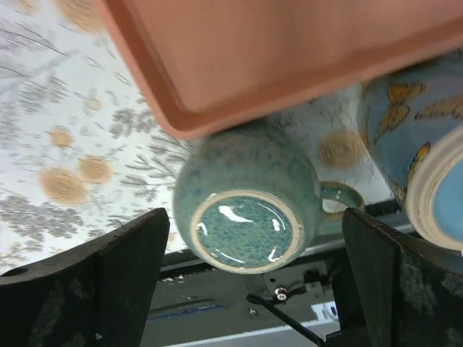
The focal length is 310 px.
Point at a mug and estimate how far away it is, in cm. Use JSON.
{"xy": [250, 191], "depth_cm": 18.6}
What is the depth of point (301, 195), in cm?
19.6
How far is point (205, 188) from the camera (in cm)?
19.1
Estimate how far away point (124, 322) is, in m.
0.10
